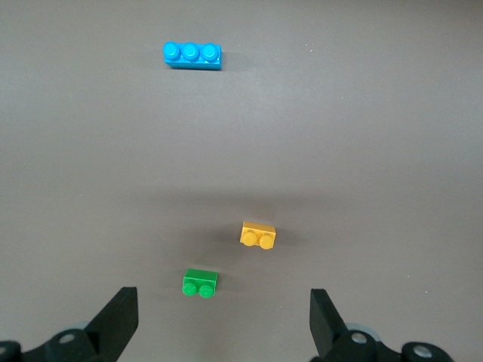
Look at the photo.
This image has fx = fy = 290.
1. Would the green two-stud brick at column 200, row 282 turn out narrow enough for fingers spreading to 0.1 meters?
yep
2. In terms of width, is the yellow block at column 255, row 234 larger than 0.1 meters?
nope
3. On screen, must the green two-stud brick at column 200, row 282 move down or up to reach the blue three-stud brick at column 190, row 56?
up
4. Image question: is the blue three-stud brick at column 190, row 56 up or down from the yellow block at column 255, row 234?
up
